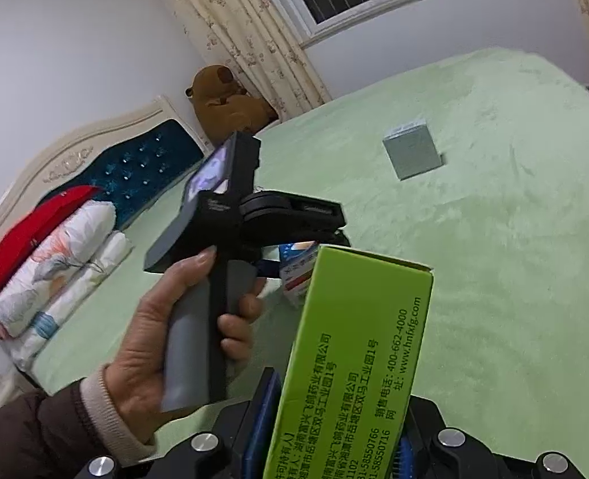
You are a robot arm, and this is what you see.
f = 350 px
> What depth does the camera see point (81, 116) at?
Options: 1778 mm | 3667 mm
1778 mm
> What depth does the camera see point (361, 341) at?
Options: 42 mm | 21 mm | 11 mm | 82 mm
82 mm
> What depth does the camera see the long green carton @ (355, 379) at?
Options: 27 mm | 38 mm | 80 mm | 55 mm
80 mm
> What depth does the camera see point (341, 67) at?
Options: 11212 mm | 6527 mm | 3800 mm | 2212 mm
2212 mm
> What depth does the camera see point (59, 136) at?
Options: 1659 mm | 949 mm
1659 mm
